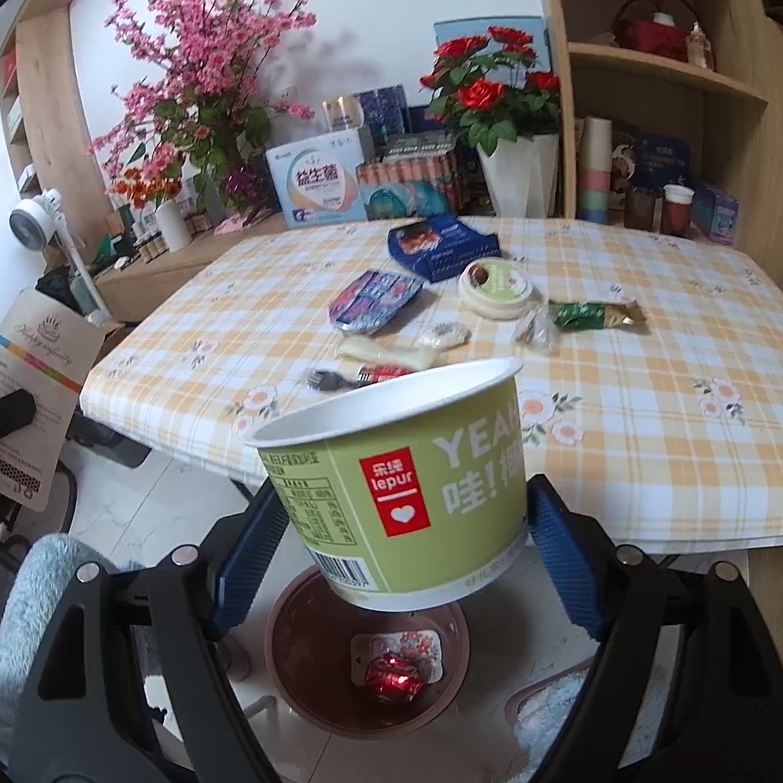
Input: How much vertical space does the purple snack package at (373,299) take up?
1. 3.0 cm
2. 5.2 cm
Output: 1. 3.0 cm
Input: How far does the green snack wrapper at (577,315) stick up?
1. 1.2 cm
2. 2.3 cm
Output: 2. 2.3 cm
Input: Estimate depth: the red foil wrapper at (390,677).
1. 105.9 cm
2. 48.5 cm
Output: 2. 48.5 cm
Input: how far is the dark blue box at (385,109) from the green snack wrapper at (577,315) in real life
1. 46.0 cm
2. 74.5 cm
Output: 2. 74.5 cm
